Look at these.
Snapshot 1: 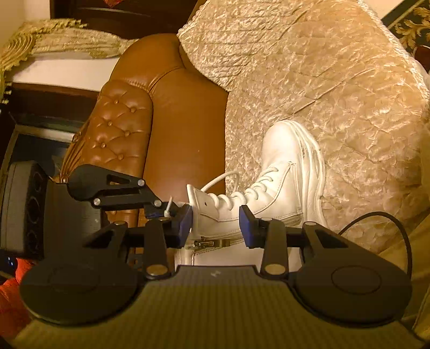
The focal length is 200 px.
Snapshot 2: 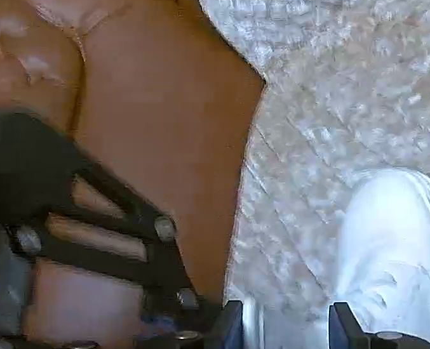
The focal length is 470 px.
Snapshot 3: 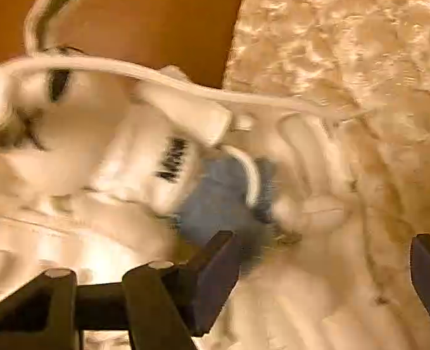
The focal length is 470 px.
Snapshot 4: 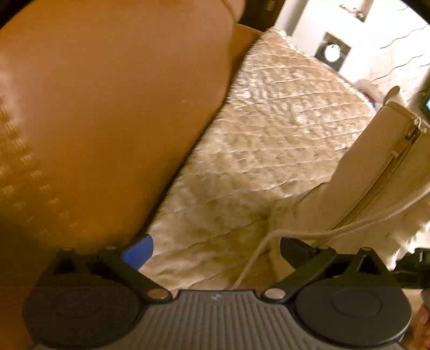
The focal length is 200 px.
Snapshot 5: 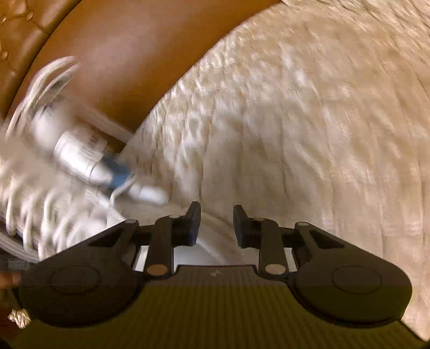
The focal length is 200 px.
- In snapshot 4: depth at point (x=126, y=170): 6 in
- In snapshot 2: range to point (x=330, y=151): 19 in
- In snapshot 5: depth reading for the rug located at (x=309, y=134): 7 in
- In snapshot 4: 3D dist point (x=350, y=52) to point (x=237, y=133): 62 in
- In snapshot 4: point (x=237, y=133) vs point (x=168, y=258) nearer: Point (x=168, y=258)
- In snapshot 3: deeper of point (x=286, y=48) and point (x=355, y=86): Point (x=286, y=48)
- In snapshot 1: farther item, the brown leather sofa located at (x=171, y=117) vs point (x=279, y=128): The brown leather sofa located at (x=171, y=117)
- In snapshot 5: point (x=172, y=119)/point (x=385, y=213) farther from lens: Point (x=172, y=119)
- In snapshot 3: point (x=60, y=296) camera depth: 3 in
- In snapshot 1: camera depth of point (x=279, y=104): 16 in
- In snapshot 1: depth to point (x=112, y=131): 27 in
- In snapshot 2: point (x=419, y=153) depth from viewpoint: 15 in
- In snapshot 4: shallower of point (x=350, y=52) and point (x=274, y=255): Point (x=274, y=255)
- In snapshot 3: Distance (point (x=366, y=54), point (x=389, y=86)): 1 in
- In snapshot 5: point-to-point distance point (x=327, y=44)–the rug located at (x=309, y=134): 6 in
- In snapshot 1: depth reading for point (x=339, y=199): 10 in
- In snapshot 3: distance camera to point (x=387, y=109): 9 in
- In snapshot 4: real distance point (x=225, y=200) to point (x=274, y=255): 4 in
